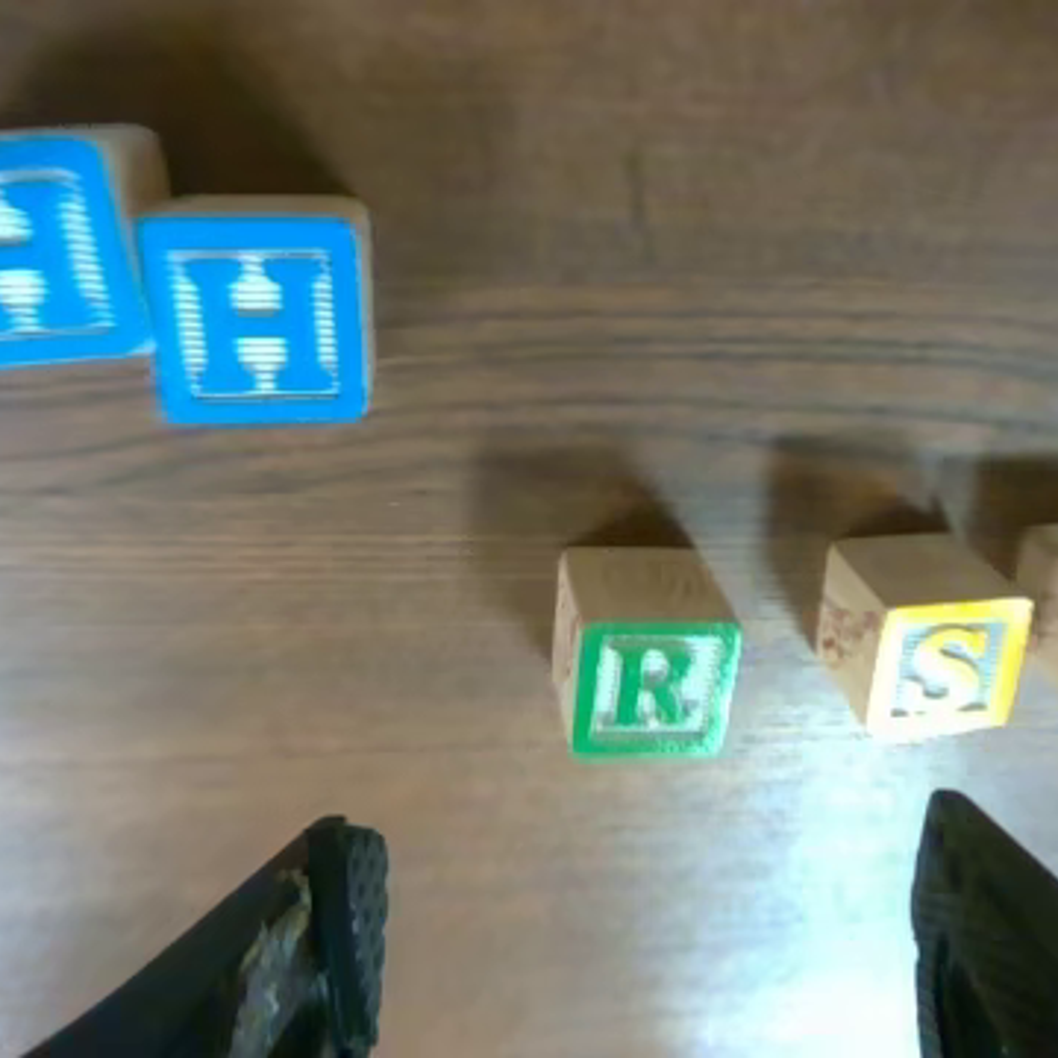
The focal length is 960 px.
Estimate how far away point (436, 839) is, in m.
0.227
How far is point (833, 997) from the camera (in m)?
0.274
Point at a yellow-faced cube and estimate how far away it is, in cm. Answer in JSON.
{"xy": [924, 618], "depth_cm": 18.5}
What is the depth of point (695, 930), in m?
0.253
